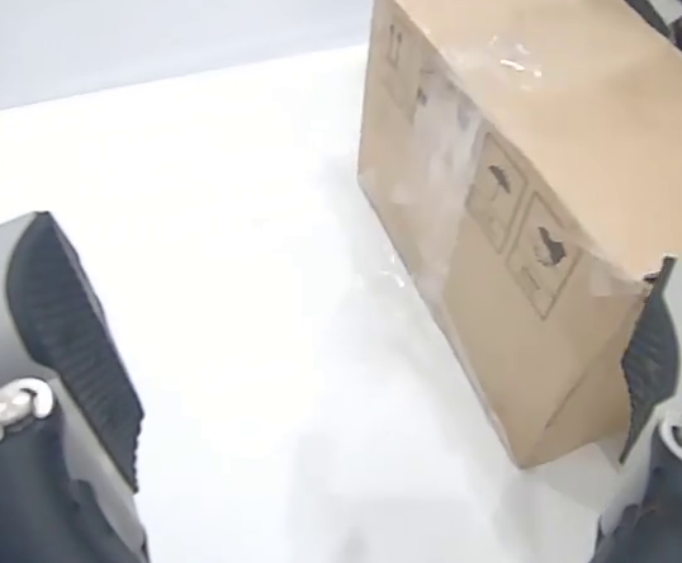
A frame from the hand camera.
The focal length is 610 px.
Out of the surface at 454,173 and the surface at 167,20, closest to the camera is the surface at 454,173.
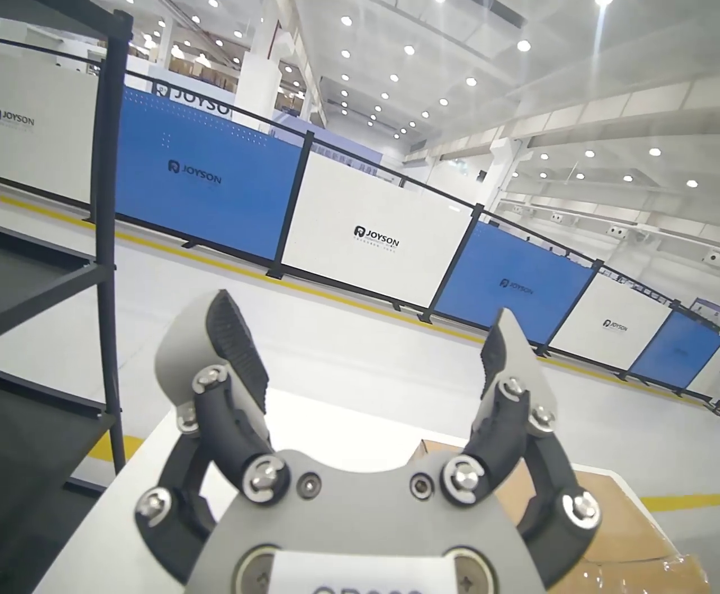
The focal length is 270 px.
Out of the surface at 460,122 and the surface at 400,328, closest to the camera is the surface at 400,328.
